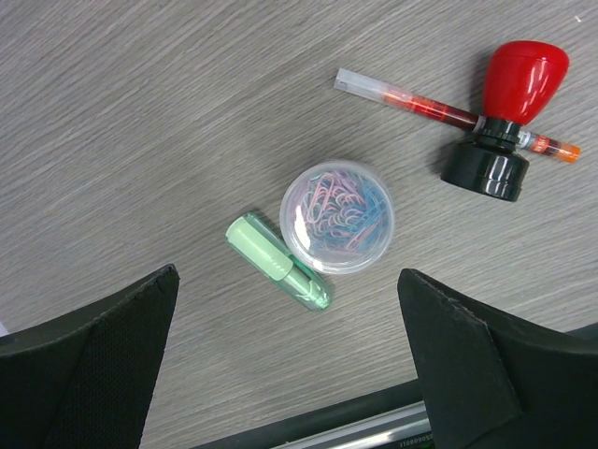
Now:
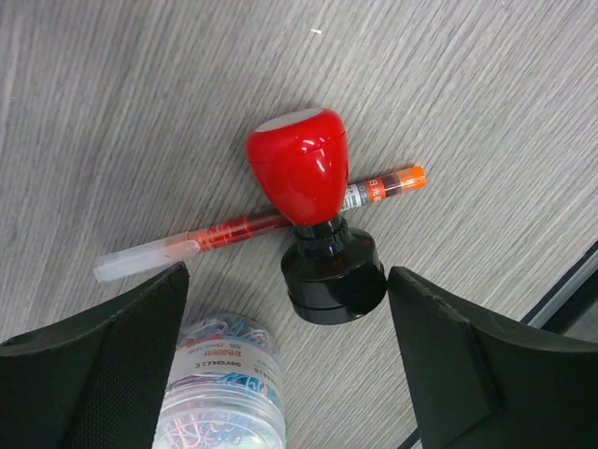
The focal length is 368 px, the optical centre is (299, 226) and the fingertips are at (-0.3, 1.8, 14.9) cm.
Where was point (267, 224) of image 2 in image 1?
[455, 122]
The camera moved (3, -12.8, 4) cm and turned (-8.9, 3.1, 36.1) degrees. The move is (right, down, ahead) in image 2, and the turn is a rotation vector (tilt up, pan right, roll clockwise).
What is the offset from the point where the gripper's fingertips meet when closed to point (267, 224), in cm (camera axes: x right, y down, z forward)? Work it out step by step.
In image 1: (455, 122)
Lens distortion: small
Without the rotation = (455, 122) rotated by (8.9, -3.1, -36.1) degrees = (330, -10)
Parallax in y = -10 − 224 = -234 px
Pixels from centre = -10 − 226 = -236 px
Depth = (focal length × move down − pixels from centre × move ahead) / parallax = (368 × (-12.8) − (-236) × 4) / (-234) = (-4710.4 − (-944)) / (-234) = -3766.4 / (-234) = 16.1 cm
Right of the camera = (x − centre x) × depth / focal length = (267 − 299) × 16.1 / 368 = -1.4 cm
Down from the camera = (y − centre y) × depth / focal length = (224 − 226) × 16.1 / 368 = -0.1 cm
Offset = (right, down, depth) − fingertips = (-1.4, -0.1, 16.1) − (-0.3, 1.8, 14.9) = (-1.1, -1.9, 1.2) cm
Would the fingertips close on that exact spot? no
